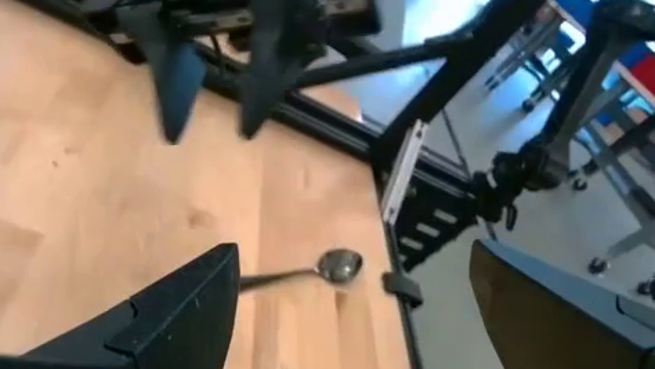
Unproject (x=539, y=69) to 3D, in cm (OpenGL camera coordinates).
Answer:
(214.8, 116.5, -458.8)

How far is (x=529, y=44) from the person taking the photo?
4631mm

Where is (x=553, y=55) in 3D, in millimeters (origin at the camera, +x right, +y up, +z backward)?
(2243, 1279, -4495)

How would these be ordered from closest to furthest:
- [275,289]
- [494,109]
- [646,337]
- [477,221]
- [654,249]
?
[646,337] < [275,289] < [477,221] < [654,249] < [494,109]

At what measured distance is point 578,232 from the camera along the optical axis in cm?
346.1

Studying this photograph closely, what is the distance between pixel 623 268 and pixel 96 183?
3.790 metres

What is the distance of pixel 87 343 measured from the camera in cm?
5.9

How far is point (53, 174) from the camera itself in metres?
0.379

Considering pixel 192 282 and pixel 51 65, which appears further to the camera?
pixel 51 65

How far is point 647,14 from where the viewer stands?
640 mm

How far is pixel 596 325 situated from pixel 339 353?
1.306 ft

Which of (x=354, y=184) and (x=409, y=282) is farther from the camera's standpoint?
(x=354, y=184)

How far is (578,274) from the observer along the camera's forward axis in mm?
2992

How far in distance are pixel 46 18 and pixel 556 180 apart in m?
0.744

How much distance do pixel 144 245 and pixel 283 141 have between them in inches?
10.63

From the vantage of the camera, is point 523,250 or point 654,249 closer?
point 523,250

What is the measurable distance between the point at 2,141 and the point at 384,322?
413 millimetres

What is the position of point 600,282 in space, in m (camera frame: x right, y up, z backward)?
(1.801, -0.649, -3.018)

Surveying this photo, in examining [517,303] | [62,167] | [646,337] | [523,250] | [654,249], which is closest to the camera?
[646,337]

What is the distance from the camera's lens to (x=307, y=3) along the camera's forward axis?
0.767 feet

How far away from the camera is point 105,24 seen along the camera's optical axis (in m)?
0.272

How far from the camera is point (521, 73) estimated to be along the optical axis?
495.1 centimetres

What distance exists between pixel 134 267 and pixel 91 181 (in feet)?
0.306
